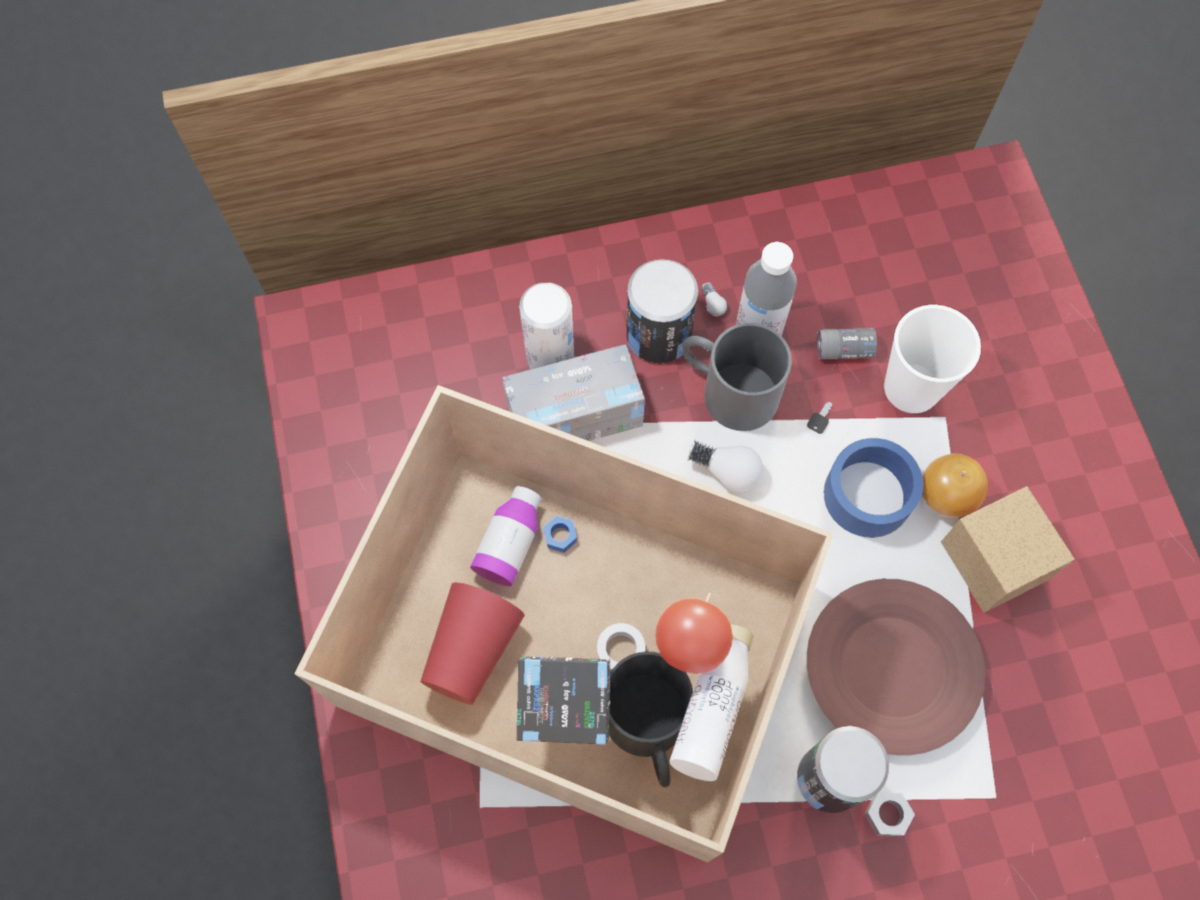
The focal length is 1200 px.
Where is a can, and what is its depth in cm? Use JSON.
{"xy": [660, 310], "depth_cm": 125.6}
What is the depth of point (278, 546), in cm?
210.3
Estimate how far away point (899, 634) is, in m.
1.237
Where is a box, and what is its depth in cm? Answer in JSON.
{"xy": [563, 700], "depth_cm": 108.4}
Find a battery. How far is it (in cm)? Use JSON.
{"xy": [846, 343], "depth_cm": 132.8}
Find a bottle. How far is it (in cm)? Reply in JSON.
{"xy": [769, 289], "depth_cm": 123.9}
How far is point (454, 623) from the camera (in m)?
1.171
